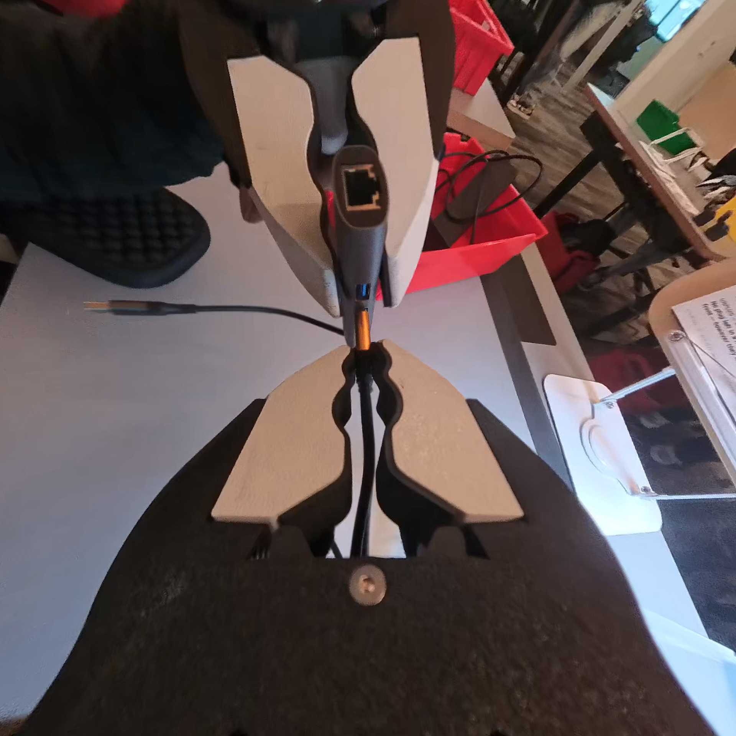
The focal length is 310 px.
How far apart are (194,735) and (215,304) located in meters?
0.341

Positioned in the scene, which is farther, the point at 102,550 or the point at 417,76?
the point at 102,550

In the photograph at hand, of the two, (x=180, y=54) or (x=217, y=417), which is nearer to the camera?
(x=180, y=54)

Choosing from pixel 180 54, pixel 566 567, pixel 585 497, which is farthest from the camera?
pixel 585 497

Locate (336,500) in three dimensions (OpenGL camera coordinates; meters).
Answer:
(-0.007, -0.030, -0.071)

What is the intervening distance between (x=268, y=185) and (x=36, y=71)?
213 millimetres

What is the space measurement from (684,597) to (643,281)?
2.756 m

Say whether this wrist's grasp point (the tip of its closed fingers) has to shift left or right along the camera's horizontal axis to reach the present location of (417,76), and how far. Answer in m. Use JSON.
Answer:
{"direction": "right", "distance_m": 0.018}

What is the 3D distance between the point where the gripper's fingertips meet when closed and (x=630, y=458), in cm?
54.7

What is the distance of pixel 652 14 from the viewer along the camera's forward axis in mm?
3648

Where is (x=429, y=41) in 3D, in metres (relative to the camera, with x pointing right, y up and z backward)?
(0.022, 0.116, -0.110)

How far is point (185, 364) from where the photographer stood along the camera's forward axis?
290mm

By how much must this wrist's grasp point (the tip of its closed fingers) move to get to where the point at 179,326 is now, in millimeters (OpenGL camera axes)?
(-184, 32, -159)

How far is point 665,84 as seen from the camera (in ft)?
11.522

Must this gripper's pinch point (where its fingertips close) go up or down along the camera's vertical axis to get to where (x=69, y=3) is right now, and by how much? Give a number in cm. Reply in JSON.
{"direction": "up", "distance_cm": 52.9}

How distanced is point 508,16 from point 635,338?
9.515 ft

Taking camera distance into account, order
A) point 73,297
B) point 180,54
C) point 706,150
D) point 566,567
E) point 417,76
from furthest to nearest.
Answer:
point 706,150
point 73,297
point 180,54
point 417,76
point 566,567

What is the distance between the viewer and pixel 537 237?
1.552ft

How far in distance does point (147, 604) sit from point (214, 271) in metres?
0.353

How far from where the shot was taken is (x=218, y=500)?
0.217 ft

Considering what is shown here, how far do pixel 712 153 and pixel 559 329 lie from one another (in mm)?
1702

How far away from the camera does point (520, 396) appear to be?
44.7cm

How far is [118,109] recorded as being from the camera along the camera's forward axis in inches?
7.61

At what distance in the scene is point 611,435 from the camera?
48.1 cm

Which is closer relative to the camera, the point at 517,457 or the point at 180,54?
the point at 517,457

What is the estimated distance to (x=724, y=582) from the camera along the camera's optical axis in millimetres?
1441

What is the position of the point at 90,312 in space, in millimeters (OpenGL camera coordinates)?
(-249, 49, -277)
